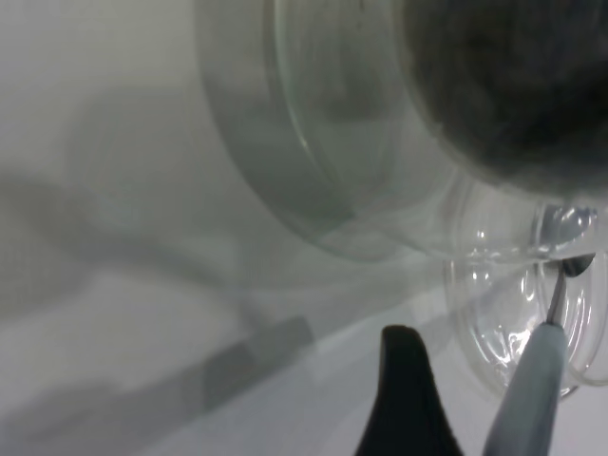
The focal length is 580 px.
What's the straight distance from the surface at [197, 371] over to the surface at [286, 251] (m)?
Around 0.037m.
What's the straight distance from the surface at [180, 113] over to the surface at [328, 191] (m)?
Around 0.045m.
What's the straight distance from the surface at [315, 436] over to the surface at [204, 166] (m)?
Around 0.074m.
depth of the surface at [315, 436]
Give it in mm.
Around 150mm.
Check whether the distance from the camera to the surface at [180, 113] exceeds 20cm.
No.
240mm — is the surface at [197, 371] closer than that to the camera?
Yes.
